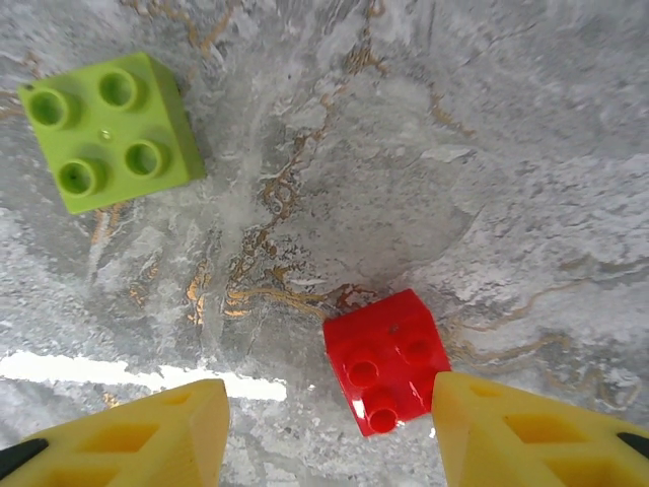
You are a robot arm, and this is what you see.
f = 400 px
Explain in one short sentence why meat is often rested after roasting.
Resting lets the juices settle back into the meat so that fewer run out when it is cut.
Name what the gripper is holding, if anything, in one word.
Nothing
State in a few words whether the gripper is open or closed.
It is open.
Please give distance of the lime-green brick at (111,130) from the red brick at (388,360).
9.4 cm
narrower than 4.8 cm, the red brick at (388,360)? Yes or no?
yes
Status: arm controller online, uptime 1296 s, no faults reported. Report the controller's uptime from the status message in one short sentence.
The controller's uptime is 1296 s.
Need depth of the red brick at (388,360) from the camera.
11.3 cm
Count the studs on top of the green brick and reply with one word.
Four
